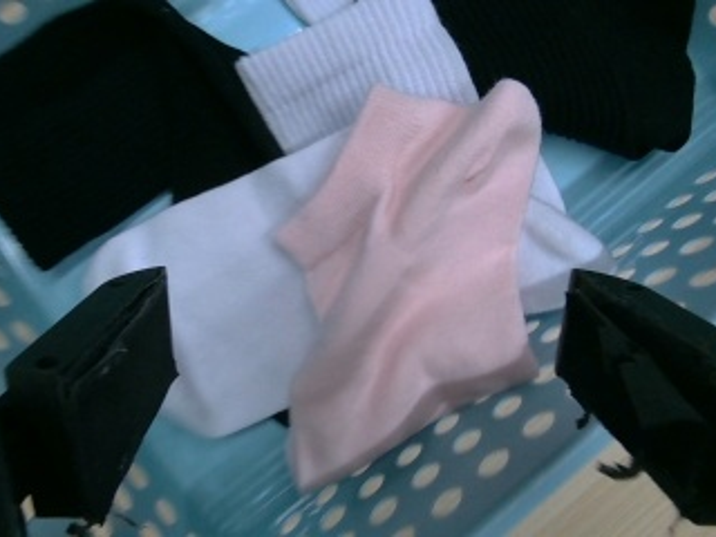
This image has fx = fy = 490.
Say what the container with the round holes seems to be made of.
It seems to be made of plastic.
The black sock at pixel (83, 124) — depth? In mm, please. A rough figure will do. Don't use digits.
one hundred sixty-nine millimetres
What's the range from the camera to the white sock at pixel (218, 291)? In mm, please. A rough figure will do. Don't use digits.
one hundred seventy-two millimetres
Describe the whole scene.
Several socks in pink, white and black lie loosely in a light blue basket with round holes in its sides. The pink one rests on top of a white one, and two dark gripper jaws reach in from the left and right. A bit of a light wood-like surface shows at the lower right.
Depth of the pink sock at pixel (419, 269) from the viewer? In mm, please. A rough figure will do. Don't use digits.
one hundred fifty-one millimetres
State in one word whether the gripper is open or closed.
Open
